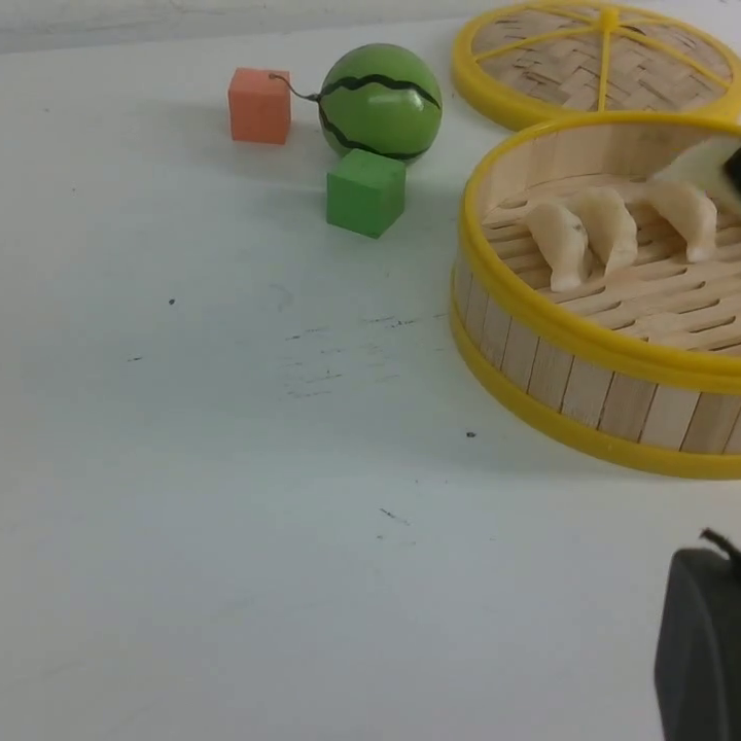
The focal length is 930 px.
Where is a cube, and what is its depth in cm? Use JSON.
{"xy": [368, 176], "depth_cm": 53.0}
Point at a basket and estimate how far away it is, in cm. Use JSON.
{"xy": [698, 368], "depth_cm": 37.4}
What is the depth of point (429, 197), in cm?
57.9
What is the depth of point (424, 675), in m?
0.338
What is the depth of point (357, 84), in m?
0.541
